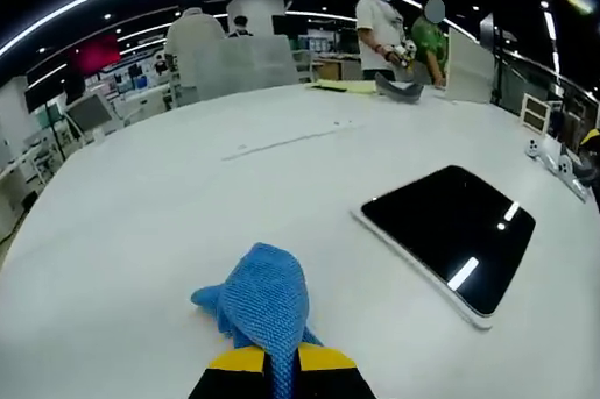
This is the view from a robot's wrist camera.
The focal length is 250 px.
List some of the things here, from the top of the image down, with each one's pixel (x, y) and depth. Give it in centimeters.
1. computer monitor: [347, 38], 439.7 cm
2. white office chair: [303, 58], 247.0 cm
3. computer monitor: [91, 112], 126.5 cm
4. black tablet: [471, 236], 18.6 cm

